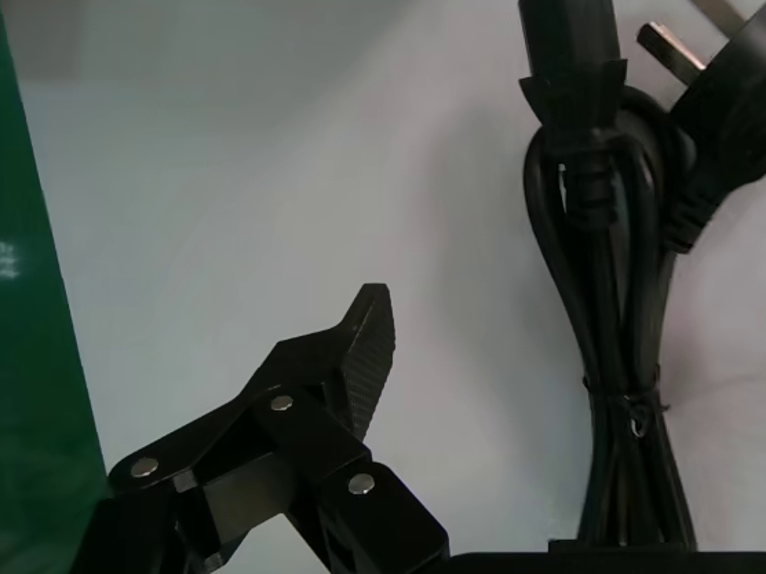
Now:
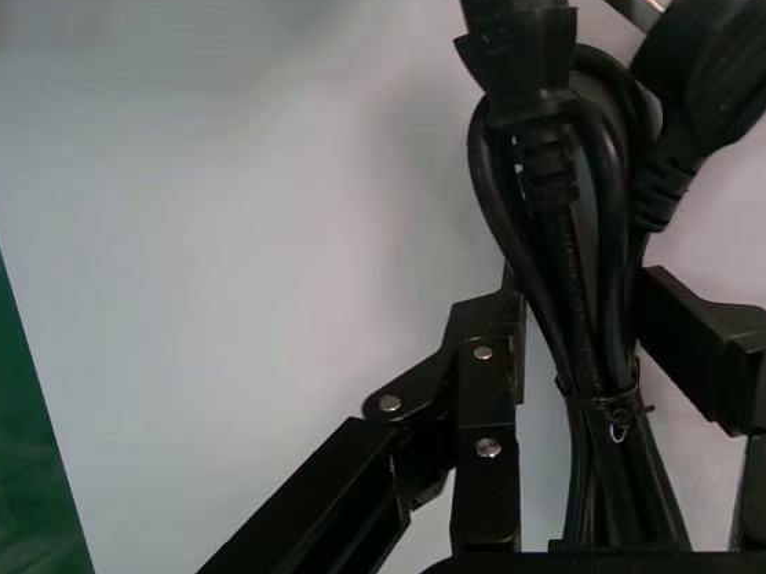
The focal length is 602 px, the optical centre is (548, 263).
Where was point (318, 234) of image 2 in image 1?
[349, 245]
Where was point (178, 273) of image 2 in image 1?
[221, 277]
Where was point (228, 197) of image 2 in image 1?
[269, 210]
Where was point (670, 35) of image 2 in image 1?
moved
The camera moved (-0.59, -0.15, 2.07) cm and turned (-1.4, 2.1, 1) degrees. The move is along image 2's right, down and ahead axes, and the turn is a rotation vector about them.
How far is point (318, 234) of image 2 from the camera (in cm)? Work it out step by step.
Match in image 1: (349, 245)
Lens distortion: small
With the camera's turn undone = (349, 245) rotated by (1.4, -2.1, -1) degrees = (324, 234)
Parallax in x = 324 − 318 = 6 px, too small to triangulate
Estimated depth ≈ 22.0 cm
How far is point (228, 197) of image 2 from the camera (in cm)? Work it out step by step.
Match in image 1: (269, 210)
Lens distortion: small
With the camera's turn undone = (269, 210) rotated by (1.4, -2.1, -1) degrees = (240, 199)
Parallax in x = 240 − 228 = 12 px
Pixels from centre = 240 − 548 = -308 px
Depth = (focal length × move right − pixels from centre × move ahead) / parallax = (602 × (-0.59) − (-308) × 2.07) / 12 = (-355.18 − (-637.56)) / 12 = 282.38 / 12 = 23.5 cm
